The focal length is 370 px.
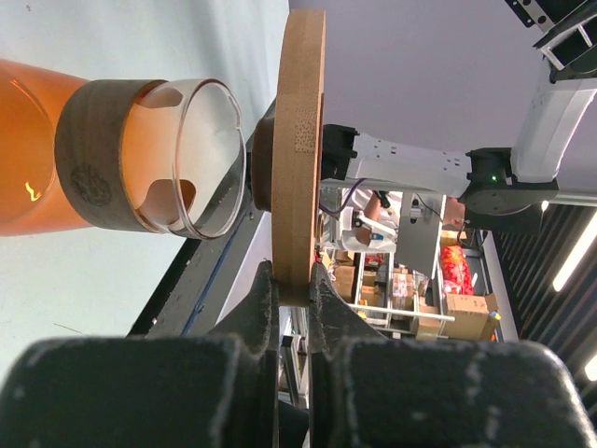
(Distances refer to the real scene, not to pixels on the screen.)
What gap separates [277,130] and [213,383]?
0.083m

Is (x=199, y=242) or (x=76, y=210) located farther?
(x=199, y=242)

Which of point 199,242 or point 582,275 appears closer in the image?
point 199,242

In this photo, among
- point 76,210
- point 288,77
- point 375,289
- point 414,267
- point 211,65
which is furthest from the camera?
point 375,289

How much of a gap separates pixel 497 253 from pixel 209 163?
5.320 meters

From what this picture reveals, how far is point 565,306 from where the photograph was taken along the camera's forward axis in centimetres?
341.1

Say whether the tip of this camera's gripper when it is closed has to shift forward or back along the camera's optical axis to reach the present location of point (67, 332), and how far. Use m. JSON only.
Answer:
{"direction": "forward", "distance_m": 0.101}

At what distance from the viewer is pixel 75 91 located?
15.2 centimetres

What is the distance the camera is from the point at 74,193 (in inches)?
5.85

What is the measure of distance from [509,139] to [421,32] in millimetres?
337

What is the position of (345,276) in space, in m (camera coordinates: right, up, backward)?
(0.582, -0.663, -4.844)

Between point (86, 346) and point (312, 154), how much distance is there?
0.263ft

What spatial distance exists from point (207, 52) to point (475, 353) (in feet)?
1.461

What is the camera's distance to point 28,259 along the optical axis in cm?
21.6

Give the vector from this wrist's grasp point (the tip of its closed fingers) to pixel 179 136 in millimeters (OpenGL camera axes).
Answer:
(-44, 51, 14)

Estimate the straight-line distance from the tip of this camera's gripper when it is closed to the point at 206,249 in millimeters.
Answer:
321

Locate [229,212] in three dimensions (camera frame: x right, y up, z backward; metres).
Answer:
(-0.037, 0.007, -0.187)

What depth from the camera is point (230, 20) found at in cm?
46.1

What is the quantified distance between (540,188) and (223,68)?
1.579 ft

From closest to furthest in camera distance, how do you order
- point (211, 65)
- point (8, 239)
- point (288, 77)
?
point (288, 77) → point (8, 239) → point (211, 65)

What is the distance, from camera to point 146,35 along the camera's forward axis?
0.999ft

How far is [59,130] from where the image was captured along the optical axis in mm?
143

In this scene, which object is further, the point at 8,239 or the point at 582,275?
the point at 582,275

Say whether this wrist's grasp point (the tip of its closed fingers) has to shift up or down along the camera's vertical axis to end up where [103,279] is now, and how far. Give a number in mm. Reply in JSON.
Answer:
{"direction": "down", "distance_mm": 23}

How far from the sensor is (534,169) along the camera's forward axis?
0.524 m

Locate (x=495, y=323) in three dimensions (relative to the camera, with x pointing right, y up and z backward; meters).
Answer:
(2.279, -1.135, -4.248)

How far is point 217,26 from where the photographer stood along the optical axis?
1.405 feet
